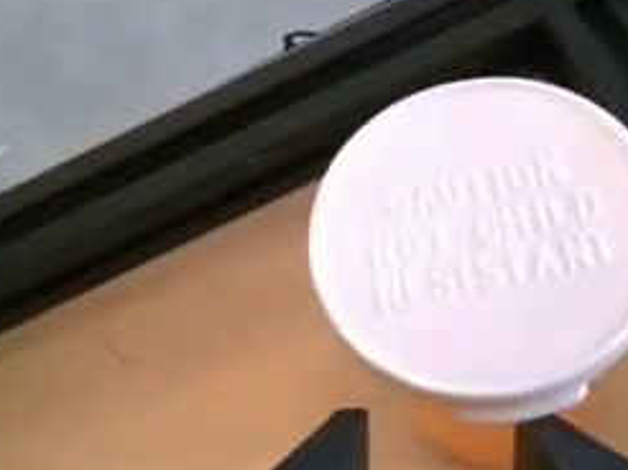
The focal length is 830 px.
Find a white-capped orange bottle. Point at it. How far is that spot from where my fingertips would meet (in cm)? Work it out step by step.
Where the fingertips would meet: at (442, 434), depth: about 10.9 cm
White-capped orange bottle: at (491, 220), depth: about 10.1 cm
Ahead = object depth - fingertip depth = 10.1 - 10.9 = -0.8 cm
Right of the fingertips: about 0.5 cm
Down from the fingertips: about -2.7 cm
Total distance = sqrt(ahead^2 + right^2 + down^2) = sqrt((-0.8)^2 + 0.5^2 + (-2.7)^2) = 2.9 cm
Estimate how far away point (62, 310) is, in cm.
18.6
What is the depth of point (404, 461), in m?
0.162
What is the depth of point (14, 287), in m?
0.173
